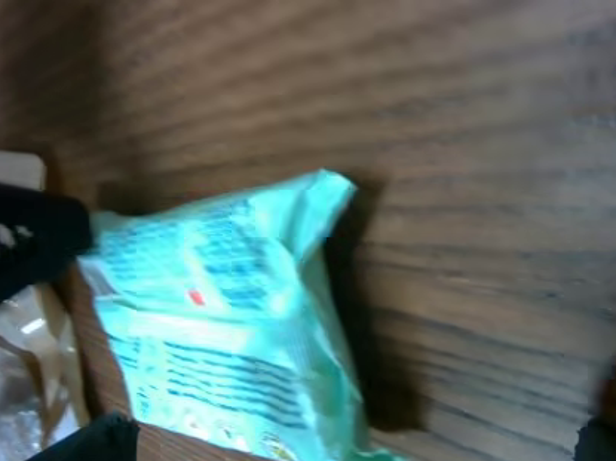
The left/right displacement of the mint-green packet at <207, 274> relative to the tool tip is 1.6 inches left.
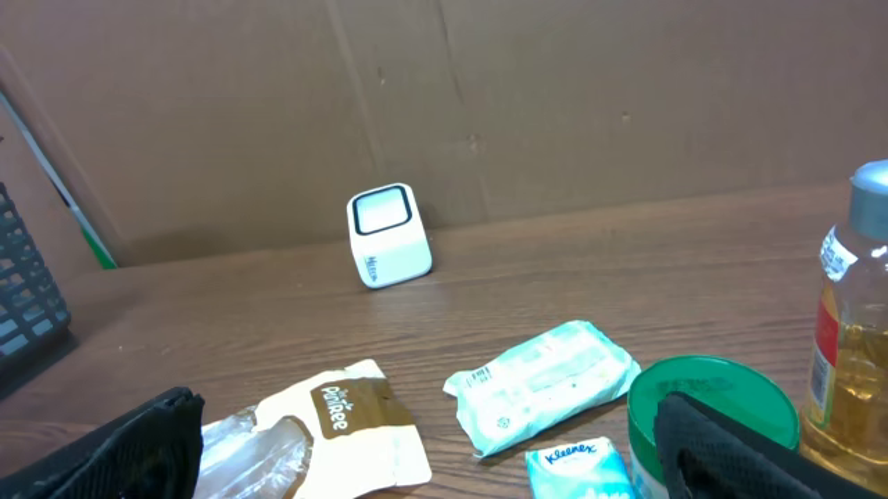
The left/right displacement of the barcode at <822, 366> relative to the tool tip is 7.4 inches right.
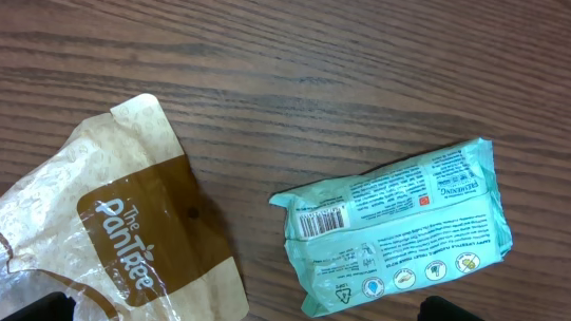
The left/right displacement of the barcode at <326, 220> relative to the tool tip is 1.6 inches right.
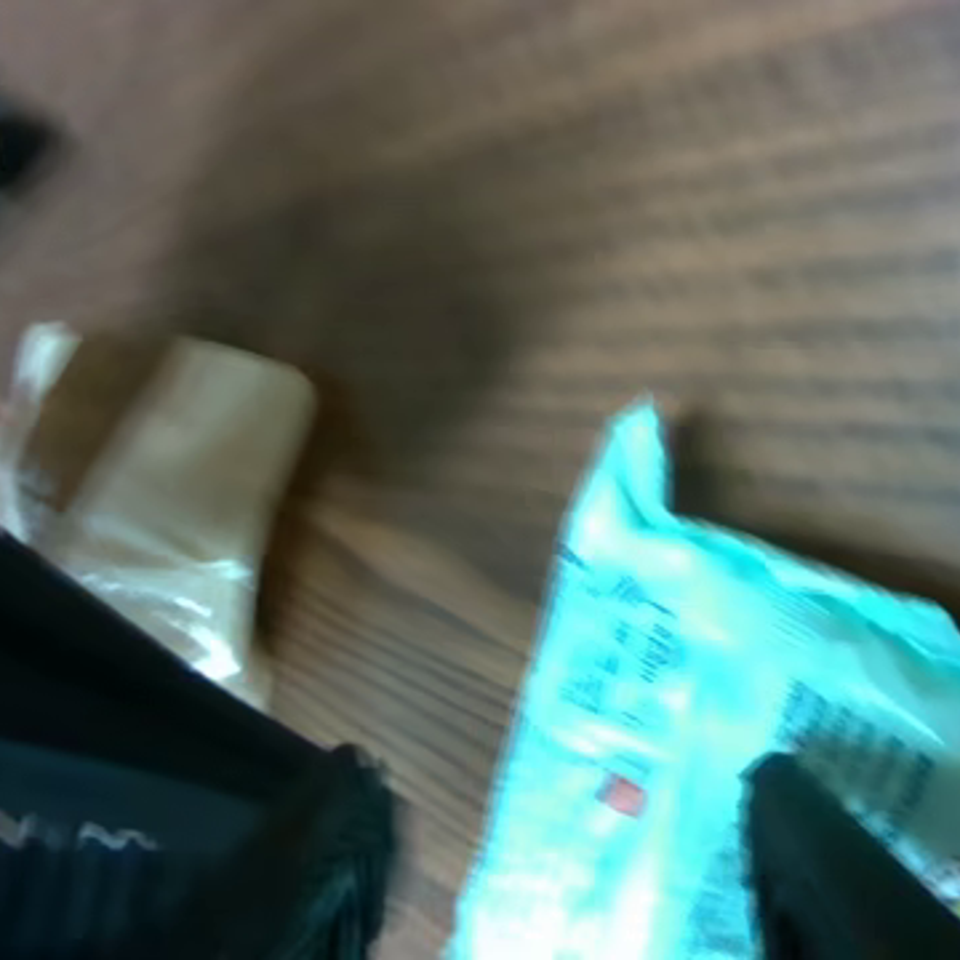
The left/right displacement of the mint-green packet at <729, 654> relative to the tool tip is 0.7 inches right.
